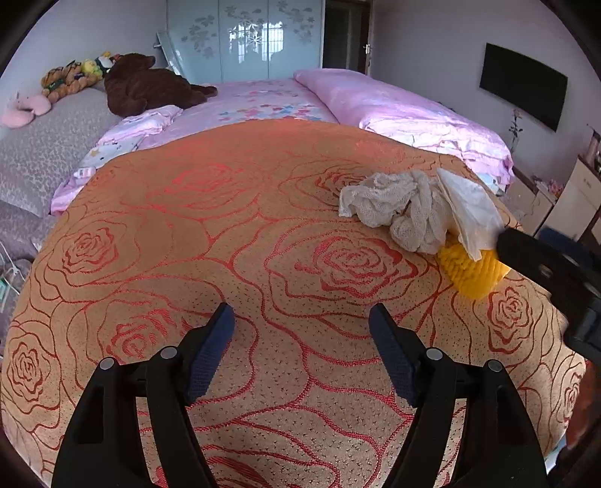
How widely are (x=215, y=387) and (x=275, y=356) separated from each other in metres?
0.036

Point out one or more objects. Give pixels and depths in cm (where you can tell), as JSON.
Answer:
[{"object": "crumpled mesh rag", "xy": [394, 207]}, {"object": "wardrobe", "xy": [244, 38]}, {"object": "grey pillows", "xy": [45, 146]}, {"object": "white tissue", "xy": [471, 214], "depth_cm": 11.1}, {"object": "yellow sponge", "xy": [470, 272], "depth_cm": 12.7}, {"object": "dark screen", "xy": [524, 90]}]

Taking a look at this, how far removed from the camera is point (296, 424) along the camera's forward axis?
0.086m

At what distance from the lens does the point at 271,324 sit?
0.120 m

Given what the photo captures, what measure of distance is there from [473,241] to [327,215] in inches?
4.40

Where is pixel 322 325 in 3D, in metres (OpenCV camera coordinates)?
(0.012, 0.041, 0.122)

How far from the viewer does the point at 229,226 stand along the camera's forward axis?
17.0 cm

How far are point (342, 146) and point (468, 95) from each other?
8.135 ft

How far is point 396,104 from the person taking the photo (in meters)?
0.607

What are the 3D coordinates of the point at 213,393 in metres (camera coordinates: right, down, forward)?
(-0.043, 0.071, 0.092)

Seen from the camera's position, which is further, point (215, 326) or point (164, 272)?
point (164, 272)

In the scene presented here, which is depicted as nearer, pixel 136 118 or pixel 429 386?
pixel 429 386

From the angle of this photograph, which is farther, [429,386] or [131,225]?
[131,225]

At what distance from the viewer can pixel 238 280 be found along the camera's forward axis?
0.453ft

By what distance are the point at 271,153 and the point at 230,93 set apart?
143.3 centimetres

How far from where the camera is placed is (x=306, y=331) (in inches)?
4.70

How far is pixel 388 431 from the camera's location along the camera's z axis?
8.2cm

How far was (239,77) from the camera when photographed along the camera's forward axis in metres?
2.615
